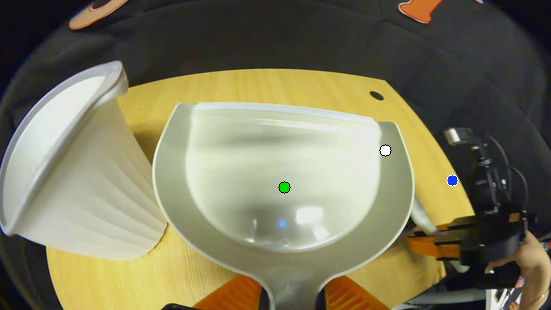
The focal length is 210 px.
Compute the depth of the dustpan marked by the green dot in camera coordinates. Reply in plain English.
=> It's 14.8 centimeters away.
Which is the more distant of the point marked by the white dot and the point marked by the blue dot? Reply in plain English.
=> The point marked by the blue dot lies farther out.
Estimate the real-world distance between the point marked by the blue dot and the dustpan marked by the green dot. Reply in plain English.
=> It's about 45.6 centimeters.
